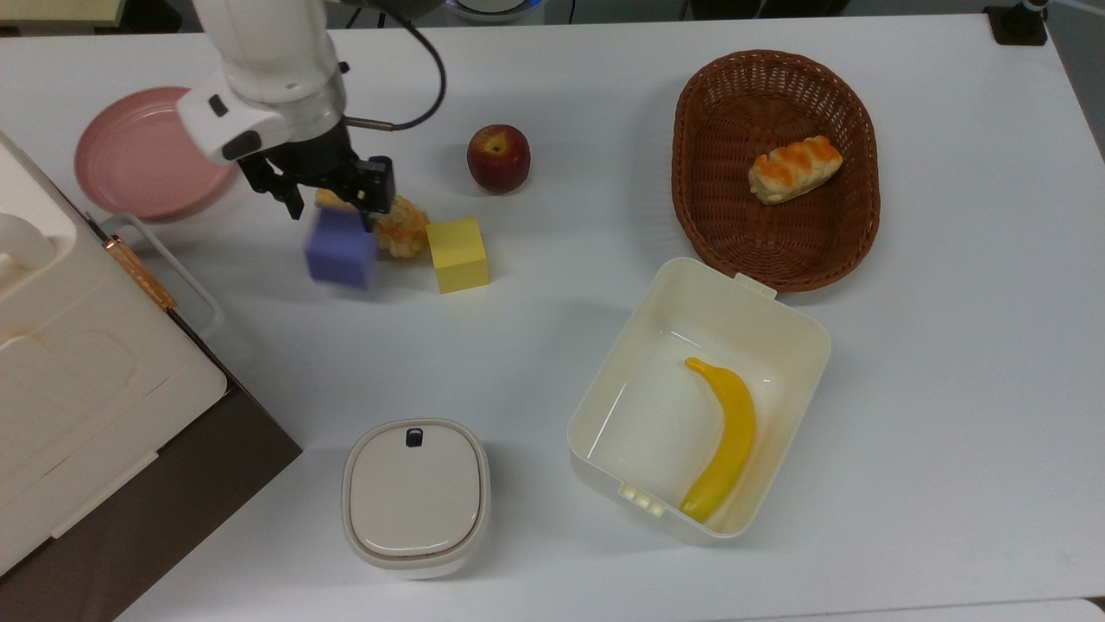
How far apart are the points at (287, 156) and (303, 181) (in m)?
0.078
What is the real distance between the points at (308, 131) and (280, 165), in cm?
6.5
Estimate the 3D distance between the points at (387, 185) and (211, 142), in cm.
17.1
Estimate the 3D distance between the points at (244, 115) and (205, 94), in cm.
4.2
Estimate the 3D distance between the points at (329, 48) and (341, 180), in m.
0.155
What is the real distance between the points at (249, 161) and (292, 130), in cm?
12.2
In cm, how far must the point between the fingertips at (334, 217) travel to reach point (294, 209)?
4.0
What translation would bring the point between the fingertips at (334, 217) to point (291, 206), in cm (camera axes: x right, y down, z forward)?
-3.6, -0.8, -2.7
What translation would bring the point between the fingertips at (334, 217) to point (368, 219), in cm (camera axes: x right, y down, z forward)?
4.1, 0.6, -2.6
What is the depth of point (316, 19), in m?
0.549
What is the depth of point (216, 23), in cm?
52.0
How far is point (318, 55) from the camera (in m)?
0.576
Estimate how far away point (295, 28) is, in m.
0.534
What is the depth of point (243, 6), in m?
0.504
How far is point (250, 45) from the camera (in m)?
0.531
